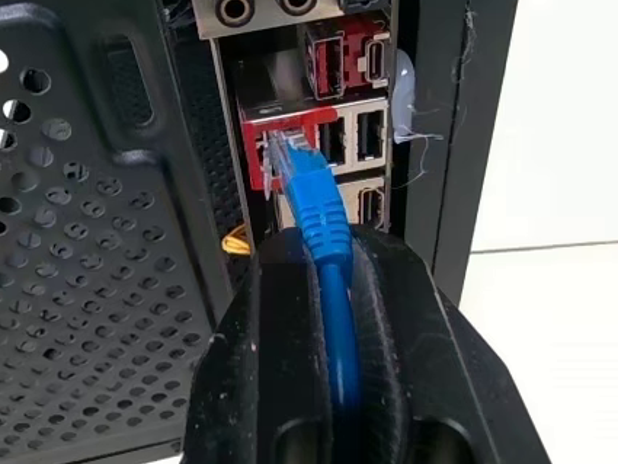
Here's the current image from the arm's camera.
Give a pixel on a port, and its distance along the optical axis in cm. (x=256, y=153), 11.7 centimeters
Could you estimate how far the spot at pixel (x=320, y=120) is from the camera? 11.3 centimeters
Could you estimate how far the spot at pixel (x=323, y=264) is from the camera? 8.4 centimeters
